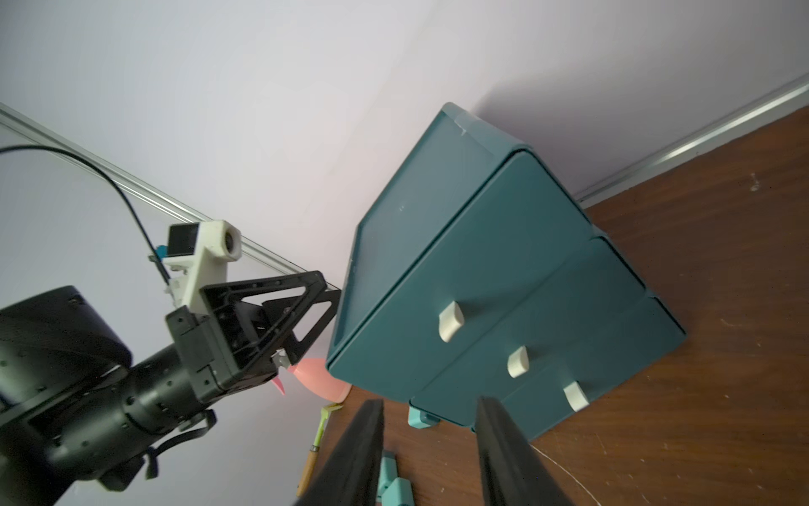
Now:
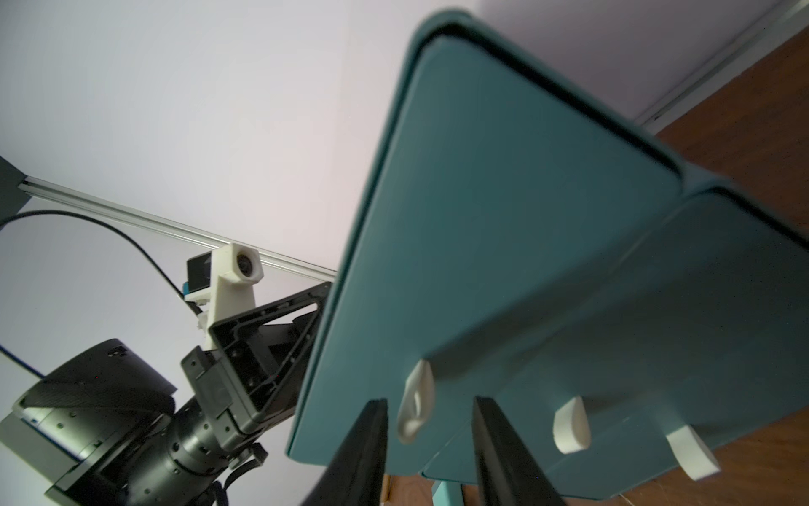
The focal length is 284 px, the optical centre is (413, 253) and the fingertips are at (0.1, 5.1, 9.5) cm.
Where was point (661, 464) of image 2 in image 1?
[563, 409]
